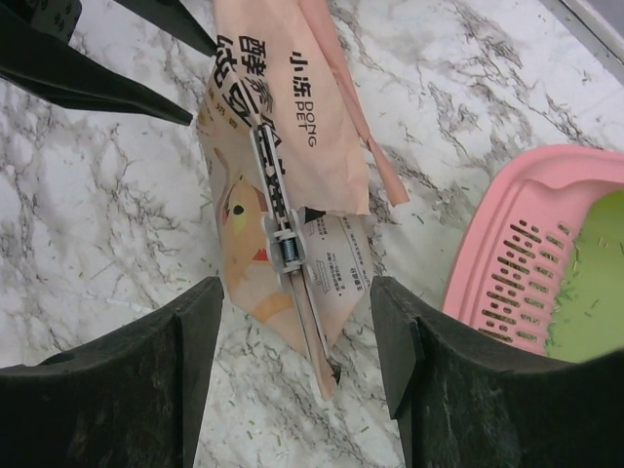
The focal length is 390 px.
The distance between the lens and the spot at pixel x=399, y=44 is seventeen inches.
The image puts the spot at pixel x=374, y=352 at a depth of fourteen inches.
From the look of it, the spot at pixel x=101, y=240 is sixteen inches from the camera.
The spot at pixel x=479, y=253 and the spot at pixel x=306, y=64 sit about seven inches from each other.
Along the camera's viewing axis, the spot at pixel x=70, y=218 is sixteen inches out.
